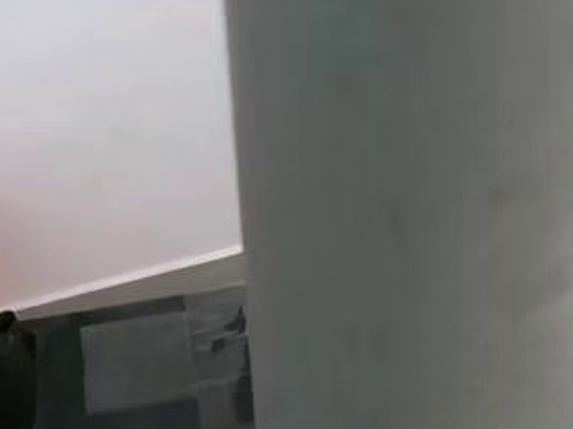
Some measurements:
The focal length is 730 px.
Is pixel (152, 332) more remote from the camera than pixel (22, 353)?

Yep

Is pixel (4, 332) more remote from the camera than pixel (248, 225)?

Yep

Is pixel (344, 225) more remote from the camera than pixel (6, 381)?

Nope

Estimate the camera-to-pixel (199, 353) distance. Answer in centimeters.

Approx. 32.9cm

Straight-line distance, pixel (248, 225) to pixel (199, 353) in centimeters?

Approx. 27.7cm

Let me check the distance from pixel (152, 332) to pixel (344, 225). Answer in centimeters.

Approx. 30.3cm

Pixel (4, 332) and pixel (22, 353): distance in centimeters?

Approx. 0.4cm

